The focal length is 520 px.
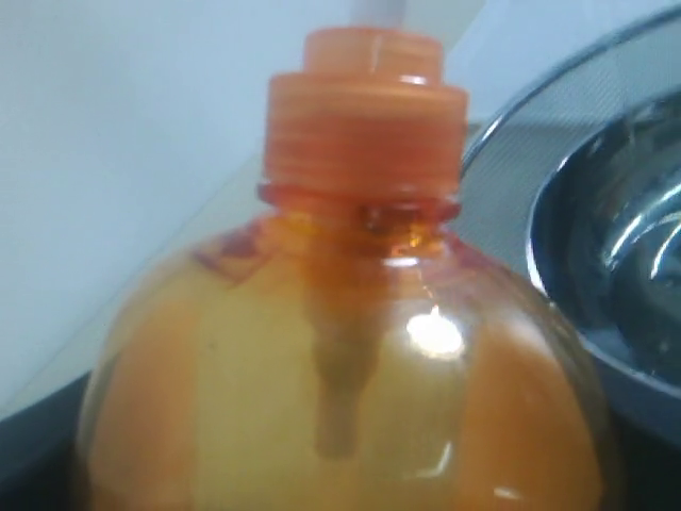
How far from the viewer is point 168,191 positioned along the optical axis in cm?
52.7

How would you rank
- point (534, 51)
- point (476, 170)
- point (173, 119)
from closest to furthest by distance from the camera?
point (476, 170) < point (534, 51) < point (173, 119)

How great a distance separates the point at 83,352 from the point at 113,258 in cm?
9.1

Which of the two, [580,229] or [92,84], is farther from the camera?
[92,84]

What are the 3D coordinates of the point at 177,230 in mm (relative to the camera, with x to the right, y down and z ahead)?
(-168, -1, 545)

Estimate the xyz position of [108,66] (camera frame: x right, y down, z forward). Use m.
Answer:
(-0.200, -0.143, 0.458)

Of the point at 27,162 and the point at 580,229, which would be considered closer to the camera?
the point at 580,229

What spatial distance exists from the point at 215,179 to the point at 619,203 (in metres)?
0.419

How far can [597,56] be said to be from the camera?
0.803 feet

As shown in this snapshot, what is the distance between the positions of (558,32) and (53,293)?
0.488 m

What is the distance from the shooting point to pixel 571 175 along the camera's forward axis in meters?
0.222

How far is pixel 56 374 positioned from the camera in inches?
19.14

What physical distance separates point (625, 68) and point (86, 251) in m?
0.456

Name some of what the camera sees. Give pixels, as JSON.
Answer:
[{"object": "bottle", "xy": [351, 404]}]

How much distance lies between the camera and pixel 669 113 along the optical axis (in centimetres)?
21.2

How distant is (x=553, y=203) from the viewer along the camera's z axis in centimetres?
22.1

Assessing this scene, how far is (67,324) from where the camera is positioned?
0.504m

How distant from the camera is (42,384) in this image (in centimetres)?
48.6
